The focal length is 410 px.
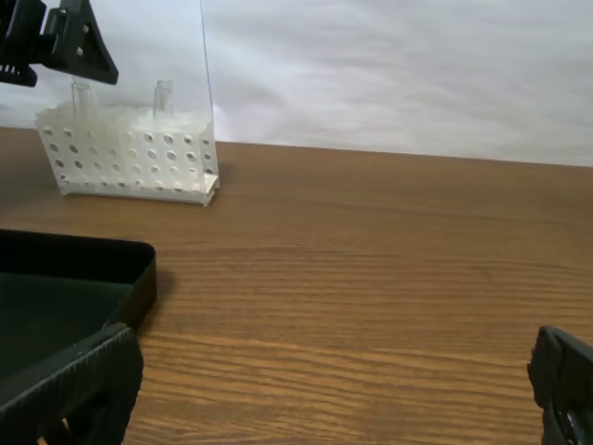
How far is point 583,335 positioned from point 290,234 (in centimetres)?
28.6

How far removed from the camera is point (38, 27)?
33.9 centimetres

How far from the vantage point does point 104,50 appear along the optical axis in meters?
0.386

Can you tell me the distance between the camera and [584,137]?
22.28 inches

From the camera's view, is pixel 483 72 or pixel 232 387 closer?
pixel 232 387

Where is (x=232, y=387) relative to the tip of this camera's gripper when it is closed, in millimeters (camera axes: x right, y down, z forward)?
(-53, 83, 185)

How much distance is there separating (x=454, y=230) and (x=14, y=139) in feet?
2.121

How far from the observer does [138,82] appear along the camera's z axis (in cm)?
61.6

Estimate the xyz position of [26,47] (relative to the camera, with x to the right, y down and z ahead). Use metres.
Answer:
(-0.207, -0.135, 0.333)

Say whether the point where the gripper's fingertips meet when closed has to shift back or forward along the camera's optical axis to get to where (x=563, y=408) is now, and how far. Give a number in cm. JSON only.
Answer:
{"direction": "back", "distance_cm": 1.8}

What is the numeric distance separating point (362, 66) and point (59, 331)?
469 mm

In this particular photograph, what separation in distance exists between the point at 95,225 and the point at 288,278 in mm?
226

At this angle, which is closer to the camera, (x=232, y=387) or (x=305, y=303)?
(x=232, y=387)

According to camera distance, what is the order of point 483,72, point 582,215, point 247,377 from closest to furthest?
1. point 247,377
2. point 582,215
3. point 483,72

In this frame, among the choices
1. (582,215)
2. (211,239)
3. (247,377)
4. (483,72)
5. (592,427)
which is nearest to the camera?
(592,427)

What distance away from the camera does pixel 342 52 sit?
0.553 metres

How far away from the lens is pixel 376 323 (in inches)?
13.02

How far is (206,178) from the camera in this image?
1.574 feet

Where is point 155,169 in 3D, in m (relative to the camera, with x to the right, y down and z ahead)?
(-0.157, -0.059, 0.471)

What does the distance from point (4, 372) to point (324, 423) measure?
0.733 feet

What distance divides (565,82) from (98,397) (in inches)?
25.52

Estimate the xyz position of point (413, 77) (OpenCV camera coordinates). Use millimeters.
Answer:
(165, -204, 557)

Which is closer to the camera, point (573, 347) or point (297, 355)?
point (573, 347)

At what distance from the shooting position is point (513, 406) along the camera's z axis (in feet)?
0.867

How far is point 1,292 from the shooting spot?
36.4cm

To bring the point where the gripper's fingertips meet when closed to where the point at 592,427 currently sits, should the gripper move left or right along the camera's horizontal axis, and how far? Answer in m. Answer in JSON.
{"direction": "right", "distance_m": 0.050}

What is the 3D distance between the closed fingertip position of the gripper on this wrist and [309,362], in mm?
214
